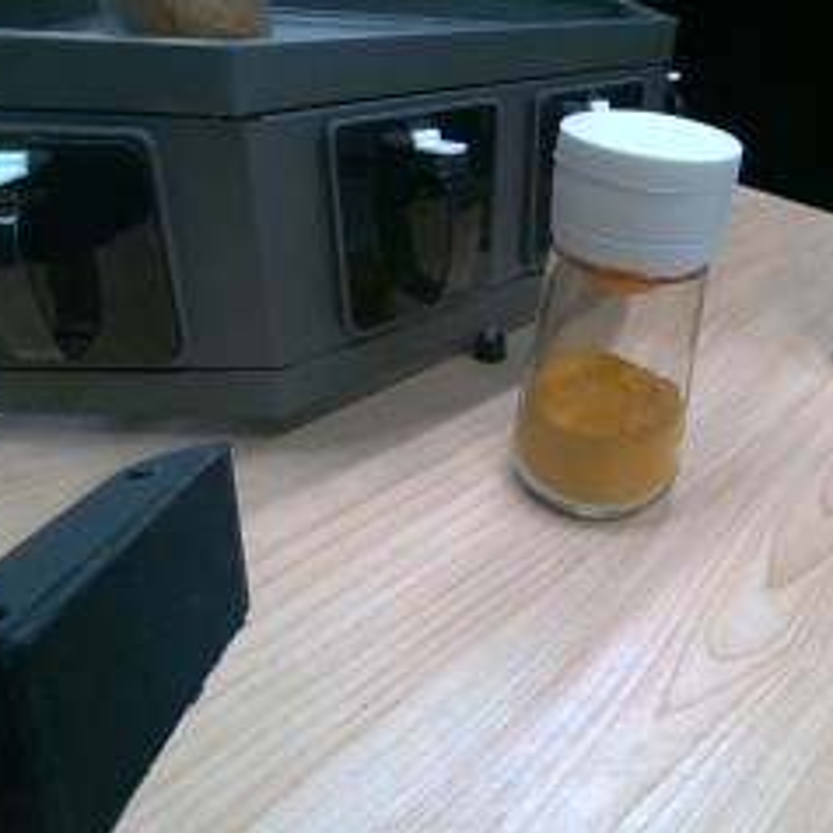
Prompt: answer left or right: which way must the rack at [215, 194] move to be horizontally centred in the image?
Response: Right

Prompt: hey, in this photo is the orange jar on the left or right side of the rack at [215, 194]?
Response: Right

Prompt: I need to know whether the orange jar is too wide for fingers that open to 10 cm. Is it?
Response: Nope

